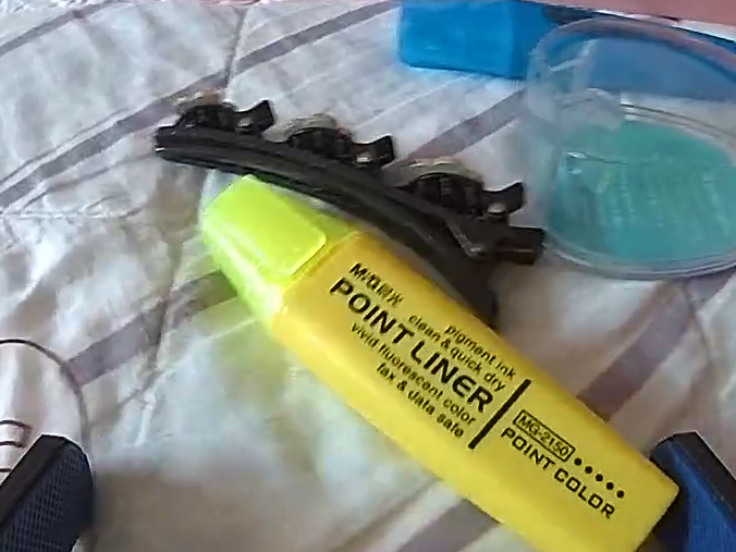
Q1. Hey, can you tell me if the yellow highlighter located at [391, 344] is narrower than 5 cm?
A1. yes

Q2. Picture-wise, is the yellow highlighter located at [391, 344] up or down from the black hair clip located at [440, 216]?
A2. down

